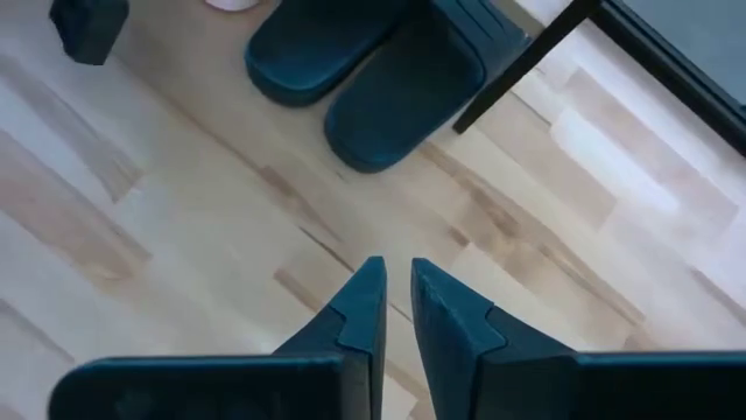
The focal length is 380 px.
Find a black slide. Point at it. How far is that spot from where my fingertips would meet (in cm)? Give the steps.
Where the fingertips would meet: pixel (410, 274), depth ≈ 10.9 cm
Black slide: pixel (457, 44), depth ≈ 33.1 cm
Forward = object depth − fingertip depth = 33.1 − 10.9 = 22.2 cm
Right of the fingertips ≈ 6.3 cm
Down from the fingertips ≈ -16.2 cm
Distance = √(forward² + right² + down²) = √(22.2² + 6.3² + (-16.2)²) = 28.2 cm
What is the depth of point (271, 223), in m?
0.308
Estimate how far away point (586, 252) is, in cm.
35.2
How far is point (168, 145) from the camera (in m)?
0.306
